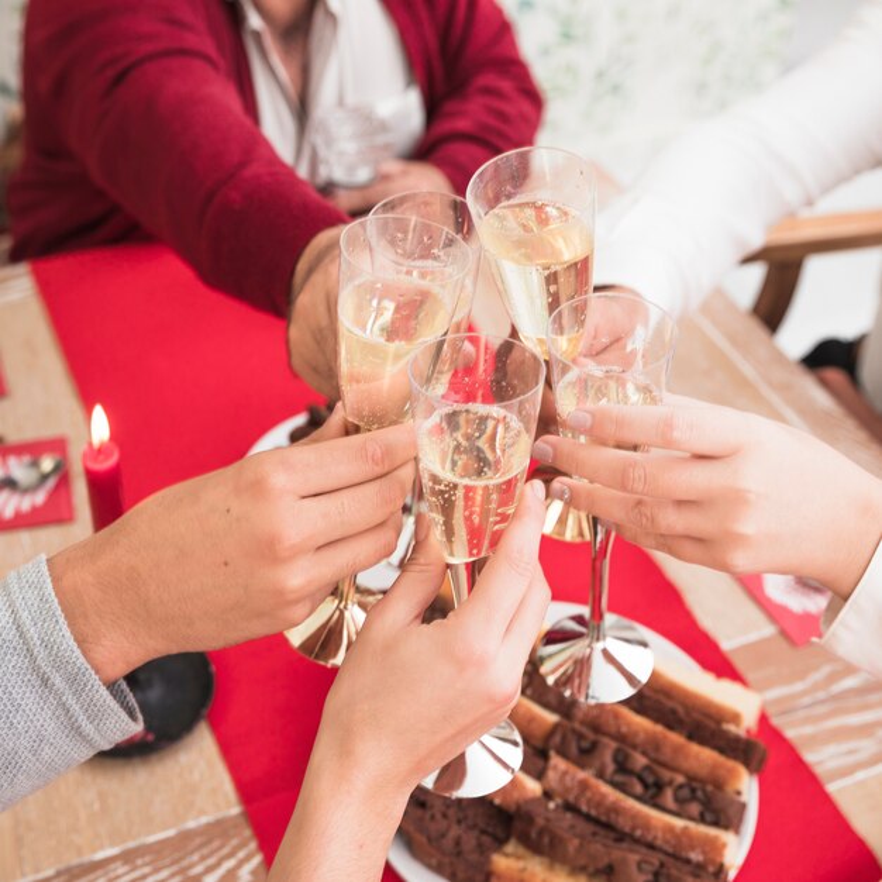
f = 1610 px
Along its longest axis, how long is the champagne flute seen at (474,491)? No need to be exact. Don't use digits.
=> twenty centimetres
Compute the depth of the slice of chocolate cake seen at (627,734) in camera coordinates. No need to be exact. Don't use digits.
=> eighty-one centimetres
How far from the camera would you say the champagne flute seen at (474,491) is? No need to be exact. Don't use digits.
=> seventy centimetres
